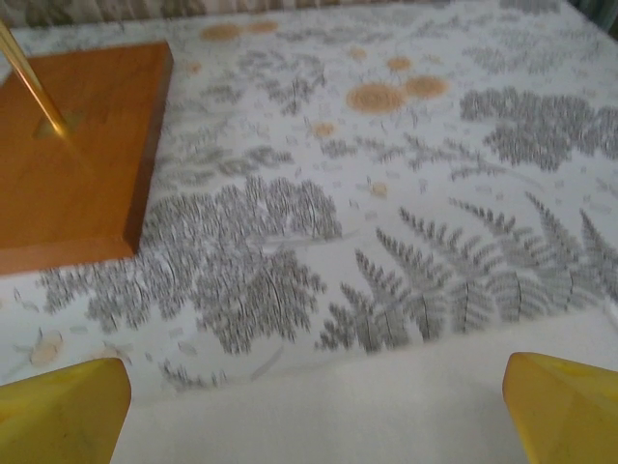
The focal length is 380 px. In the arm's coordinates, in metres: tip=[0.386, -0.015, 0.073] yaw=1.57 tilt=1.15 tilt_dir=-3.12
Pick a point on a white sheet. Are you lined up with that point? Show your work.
White sheet: pixel (386, 417)
Where the gripper would land if it went straight down: (323, 435)
Offset right in the image ≈ 0.024 m
Offset up in the image ≈ 0.006 m
Image right, in the arm's axes = (cos(yaw), sin(yaw)) = (cos(1.57), sin(1.57)) = (0.001, 1.000)
Image up, in the arm's axes = (-sin(yaw), cos(yaw)) = (-1.000, 0.001)
Move = offset right × image right + offset up × image up = 0.024 × (0.001, 1.000) + 0.006 × (-1.000, 0.001) = (-0.006, 0.024) m
Goal = tip + move = (0.386, -0.015) + (-0.006, 0.024) = (0.380, 0.009) m
Length of the move = √((-0.006)² + 0.024²) = 0.025 m
Lined up (within 0.02 m)? 0.025 ≥ 0.02, so no
